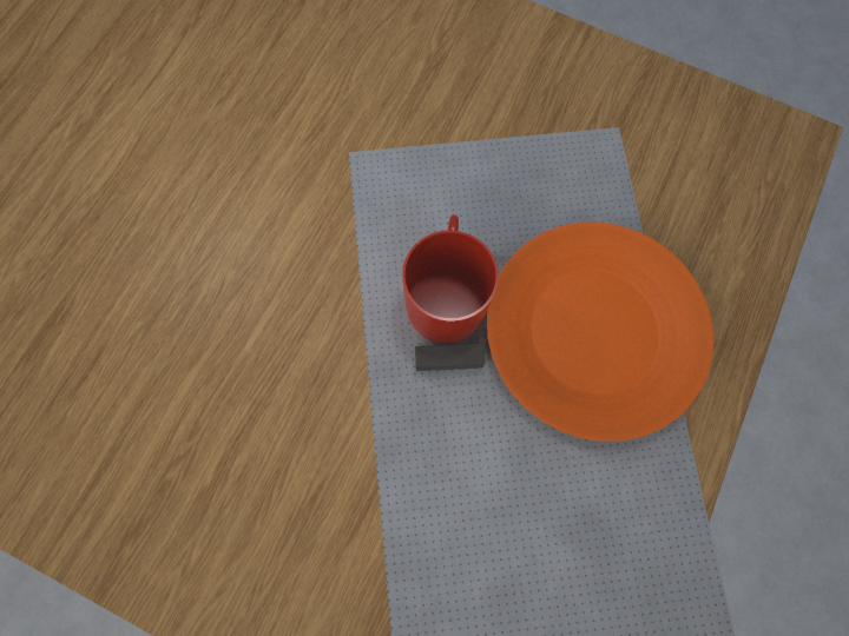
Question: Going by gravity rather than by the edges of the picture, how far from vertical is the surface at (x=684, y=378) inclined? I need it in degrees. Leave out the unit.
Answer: 66

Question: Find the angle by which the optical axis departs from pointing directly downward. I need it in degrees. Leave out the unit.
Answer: 16

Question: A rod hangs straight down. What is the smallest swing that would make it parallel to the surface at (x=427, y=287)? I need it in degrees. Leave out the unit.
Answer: 90

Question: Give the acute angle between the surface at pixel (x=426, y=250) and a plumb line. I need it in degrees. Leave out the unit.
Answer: 1

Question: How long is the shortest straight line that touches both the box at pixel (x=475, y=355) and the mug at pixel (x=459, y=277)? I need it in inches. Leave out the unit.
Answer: 0.2

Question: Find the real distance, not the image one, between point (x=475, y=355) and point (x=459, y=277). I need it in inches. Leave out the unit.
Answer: 3.9

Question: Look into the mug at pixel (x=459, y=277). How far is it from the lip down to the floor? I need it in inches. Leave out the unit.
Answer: 4.0

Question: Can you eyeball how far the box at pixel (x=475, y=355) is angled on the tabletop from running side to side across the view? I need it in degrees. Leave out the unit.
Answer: 3

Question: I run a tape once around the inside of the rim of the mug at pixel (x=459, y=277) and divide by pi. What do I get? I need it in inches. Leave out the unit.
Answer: 3.5

